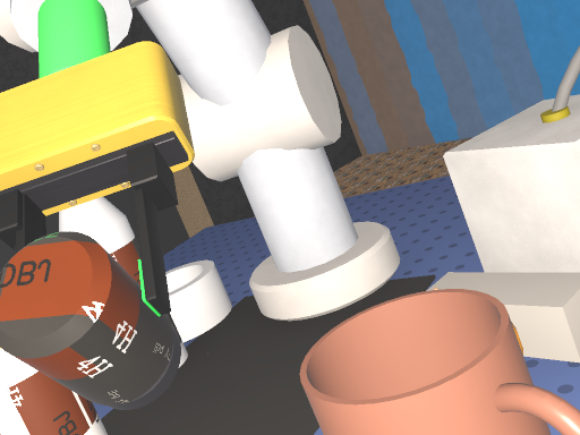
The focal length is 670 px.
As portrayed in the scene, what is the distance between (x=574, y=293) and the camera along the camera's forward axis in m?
0.389

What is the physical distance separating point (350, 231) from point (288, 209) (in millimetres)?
65

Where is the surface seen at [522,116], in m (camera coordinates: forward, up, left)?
(0.498, 0.074, -0.169)

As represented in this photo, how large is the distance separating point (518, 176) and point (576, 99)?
3.82 inches

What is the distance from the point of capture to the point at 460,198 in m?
0.489

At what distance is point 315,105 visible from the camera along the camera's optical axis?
0.564 meters

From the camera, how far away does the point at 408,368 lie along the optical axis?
332 millimetres

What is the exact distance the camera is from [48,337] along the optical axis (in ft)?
0.899

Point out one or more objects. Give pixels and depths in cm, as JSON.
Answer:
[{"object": "jar", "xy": [83, 322], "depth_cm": 27.7}, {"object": "mug", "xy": [452, 424], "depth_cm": 24.5}, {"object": "can", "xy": [35, 426], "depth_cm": 41.6}]

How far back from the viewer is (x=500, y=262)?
1.590ft

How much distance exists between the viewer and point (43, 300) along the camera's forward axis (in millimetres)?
283

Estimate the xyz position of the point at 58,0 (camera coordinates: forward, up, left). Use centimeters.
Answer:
(43.1, 14.2, 15.2)

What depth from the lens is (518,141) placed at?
43.6 cm
